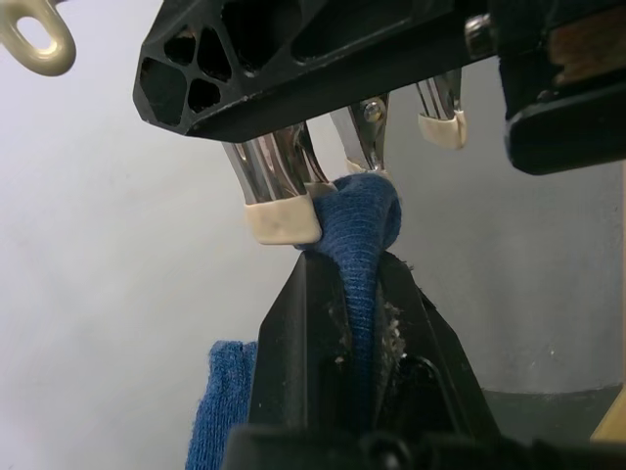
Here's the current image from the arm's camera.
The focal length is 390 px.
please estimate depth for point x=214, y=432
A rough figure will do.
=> Measured from the camera, point x=214, y=432 is 8 centimeters away.
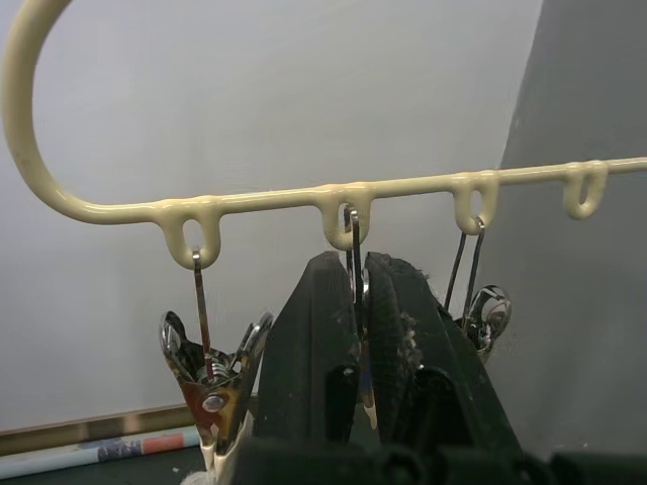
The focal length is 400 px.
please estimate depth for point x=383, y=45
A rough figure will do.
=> Measured from the camera, point x=383, y=45 is 65 centimeters away.
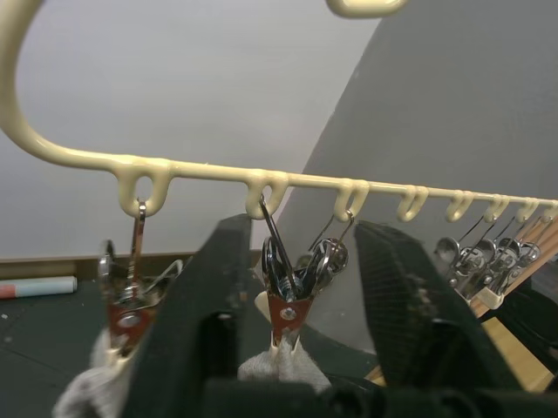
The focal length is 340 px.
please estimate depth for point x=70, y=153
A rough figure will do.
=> Measured from the camera, point x=70, y=153 is 11 centimeters away.
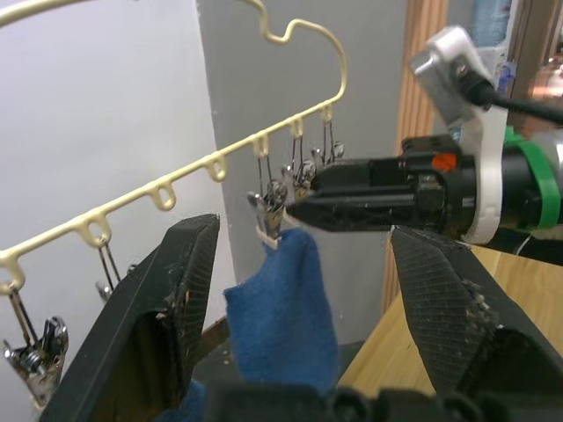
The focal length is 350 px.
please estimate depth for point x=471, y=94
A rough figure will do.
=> Measured from the camera, point x=471, y=94 is 15 centimeters away.
